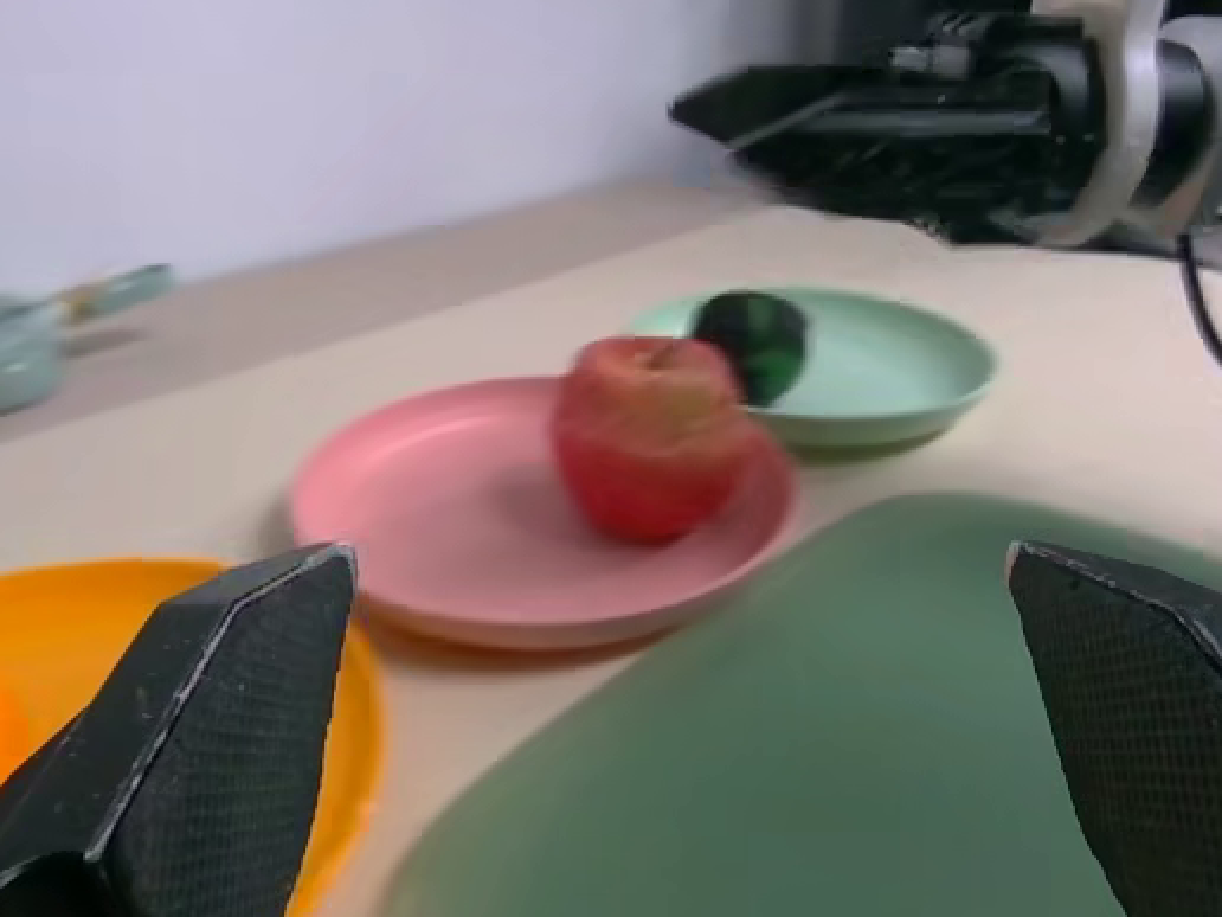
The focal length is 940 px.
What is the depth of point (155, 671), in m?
0.068
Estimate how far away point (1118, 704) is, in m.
0.081
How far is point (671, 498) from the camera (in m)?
0.336
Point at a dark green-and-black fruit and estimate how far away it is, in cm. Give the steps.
Position in the image: (751, 342)
Endpoints: (720, 294), (796, 382)
Span in the image = √((796 − 720)² + (382 − 294)²) = 116 px
True span ≈ 5.6 cm
Depth = focal length × true span / span in the image = 940 × 5.6 / 116 = 45.4 cm
